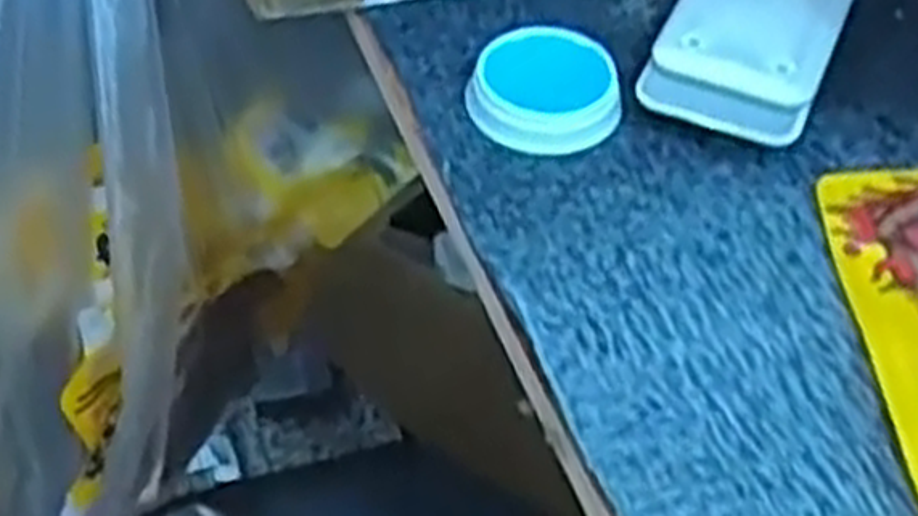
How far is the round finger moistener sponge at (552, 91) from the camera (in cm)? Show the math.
Endpoints: (464, 92), (621, 92)
Physical size ≈ 6.5 cm
Size in the image = 621 - 464 = 157 px
Focal length ≈ 1280 px
Distance from the camera = focal length × physical size / size in the image = 1280 × 6.5 / 157 = 53.0 cm
